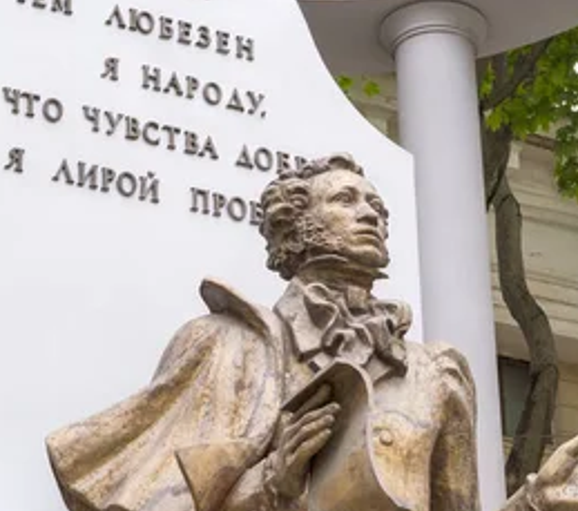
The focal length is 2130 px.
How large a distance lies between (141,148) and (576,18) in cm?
376

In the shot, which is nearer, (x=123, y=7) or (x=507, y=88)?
(x=123, y=7)

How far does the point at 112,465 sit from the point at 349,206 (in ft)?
3.29

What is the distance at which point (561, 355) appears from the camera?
22380mm

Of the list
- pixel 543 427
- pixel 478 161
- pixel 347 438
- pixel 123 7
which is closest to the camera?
pixel 347 438

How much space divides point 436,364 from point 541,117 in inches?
407

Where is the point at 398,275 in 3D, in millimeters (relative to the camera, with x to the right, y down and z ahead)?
(406, 75, 7893)

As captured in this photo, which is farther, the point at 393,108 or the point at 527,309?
the point at 393,108

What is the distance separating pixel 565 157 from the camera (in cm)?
1756

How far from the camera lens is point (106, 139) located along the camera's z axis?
7430mm

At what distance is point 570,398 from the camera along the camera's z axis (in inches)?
889

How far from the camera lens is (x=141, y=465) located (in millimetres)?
5506

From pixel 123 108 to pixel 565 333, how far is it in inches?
588

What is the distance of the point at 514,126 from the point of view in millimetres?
16158

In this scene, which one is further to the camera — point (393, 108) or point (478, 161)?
point (393, 108)

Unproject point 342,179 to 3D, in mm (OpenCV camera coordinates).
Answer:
(149, -211, 5929)

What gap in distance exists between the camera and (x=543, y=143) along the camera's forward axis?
2238cm

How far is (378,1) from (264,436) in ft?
17.5

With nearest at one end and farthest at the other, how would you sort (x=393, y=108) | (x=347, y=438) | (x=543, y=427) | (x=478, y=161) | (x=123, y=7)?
(x=347, y=438)
(x=123, y=7)
(x=478, y=161)
(x=543, y=427)
(x=393, y=108)

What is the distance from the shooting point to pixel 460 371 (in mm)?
6009

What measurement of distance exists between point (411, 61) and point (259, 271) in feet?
10.6

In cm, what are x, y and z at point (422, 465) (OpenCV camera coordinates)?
(36, 57, 575)

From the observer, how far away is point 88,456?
5.50 metres
